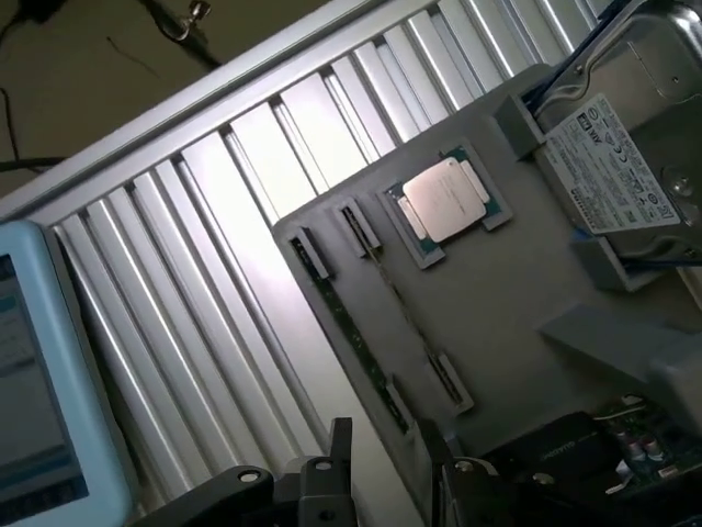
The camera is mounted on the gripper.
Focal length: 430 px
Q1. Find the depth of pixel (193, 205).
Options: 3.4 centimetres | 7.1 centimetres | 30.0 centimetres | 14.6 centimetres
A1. 30.0 centimetres

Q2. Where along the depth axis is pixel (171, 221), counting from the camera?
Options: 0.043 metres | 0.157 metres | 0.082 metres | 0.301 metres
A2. 0.301 metres

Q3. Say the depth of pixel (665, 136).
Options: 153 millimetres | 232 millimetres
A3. 153 millimetres

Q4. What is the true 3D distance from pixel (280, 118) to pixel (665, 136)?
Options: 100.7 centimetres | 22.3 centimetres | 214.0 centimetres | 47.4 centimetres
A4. 22.3 centimetres

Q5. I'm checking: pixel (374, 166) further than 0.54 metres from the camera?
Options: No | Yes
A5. No

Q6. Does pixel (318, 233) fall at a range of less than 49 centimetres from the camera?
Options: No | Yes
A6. Yes

